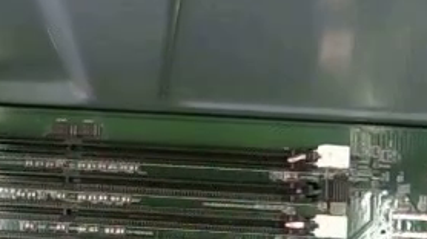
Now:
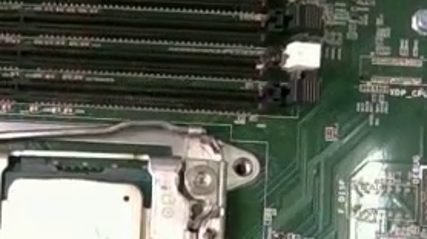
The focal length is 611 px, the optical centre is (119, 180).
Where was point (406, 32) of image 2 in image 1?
[425, 189]
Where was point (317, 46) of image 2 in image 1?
[343, 216]
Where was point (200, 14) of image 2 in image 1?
[233, 172]
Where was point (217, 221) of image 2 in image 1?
out of view
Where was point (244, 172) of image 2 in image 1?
out of view
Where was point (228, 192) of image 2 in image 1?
out of view
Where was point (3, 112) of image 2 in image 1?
out of view
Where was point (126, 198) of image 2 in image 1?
out of view
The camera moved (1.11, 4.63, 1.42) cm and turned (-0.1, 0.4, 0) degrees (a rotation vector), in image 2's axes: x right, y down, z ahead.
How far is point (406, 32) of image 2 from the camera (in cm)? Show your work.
Match in image 1: (425, 189)
Lens distortion: small
With the camera's turn undone = (425, 189) rotated by (0.1, -0.4, 0) degrees = (420, 188)
Disparity in y = 188 - 32 = 156 px
Pixels from centre = 188 - 180 = 8 px
Depth = (focal length · move down - pixels from centre · move ahead) / disparity = (611 · 4.63 - 8 · 1.42) / 156 = (2828.93 - 11.36) / 156 = 2817.57 / 156 = 18.1 cm
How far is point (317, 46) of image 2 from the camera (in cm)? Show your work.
Match in image 1: (343, 216)
Lens distortion: small
With the camera's turn undone = (343, 216) rotated by (0.1, -0.4, 0) degrees = (338, 215)
Disparity in y = 215 - 46 = 169 px
Pixels from centre = 215 - 180 = 35 px
Depth = (focal length · move down - pixels from centre · move ahead) / disparity = (611 · 4.63 - 35 · 1.42) / 169 = (2828.93 - 49.7) / 169 = 2779.23 / 169 = 16.4 cm
